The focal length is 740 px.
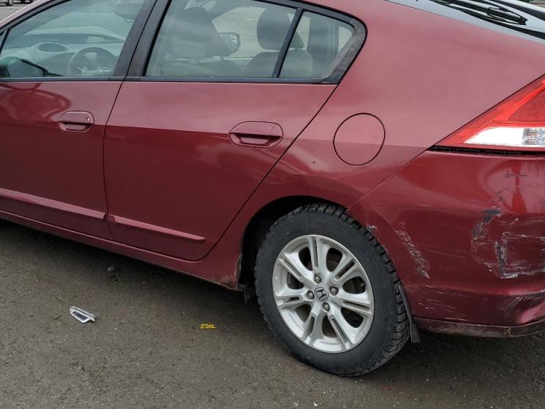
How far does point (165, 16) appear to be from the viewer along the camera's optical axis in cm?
348

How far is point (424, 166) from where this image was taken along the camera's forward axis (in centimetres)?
262

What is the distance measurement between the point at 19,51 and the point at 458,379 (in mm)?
2817

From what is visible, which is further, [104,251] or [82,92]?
[104,251]

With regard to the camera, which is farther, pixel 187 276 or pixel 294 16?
pixel 187 276

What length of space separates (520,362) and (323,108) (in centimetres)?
145

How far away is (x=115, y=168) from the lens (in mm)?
3493

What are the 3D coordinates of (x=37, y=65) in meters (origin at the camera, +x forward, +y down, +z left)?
(3.92, -0.74, 1.26)

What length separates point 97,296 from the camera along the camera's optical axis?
3839mm

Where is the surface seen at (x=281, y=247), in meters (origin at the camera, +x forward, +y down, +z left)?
(3.05, 0.18, -0.04)

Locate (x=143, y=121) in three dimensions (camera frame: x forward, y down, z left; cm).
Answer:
(334, -38, 58)

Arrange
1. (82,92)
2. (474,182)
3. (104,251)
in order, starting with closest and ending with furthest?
(474,182) < (82,92) < (104,251)

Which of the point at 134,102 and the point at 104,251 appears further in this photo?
the point at 104,251

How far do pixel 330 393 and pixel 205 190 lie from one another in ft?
3.24

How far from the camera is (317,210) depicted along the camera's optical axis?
2.91 metres

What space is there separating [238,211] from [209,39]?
0.82 metres

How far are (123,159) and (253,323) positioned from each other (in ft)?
3.28

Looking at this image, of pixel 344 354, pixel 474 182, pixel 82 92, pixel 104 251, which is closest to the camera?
pixel 474 182

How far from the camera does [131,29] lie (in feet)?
11.7

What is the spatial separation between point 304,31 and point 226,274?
1107mm

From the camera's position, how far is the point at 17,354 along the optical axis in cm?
324

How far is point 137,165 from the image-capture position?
11.2ft

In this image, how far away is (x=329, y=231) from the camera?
113 inches
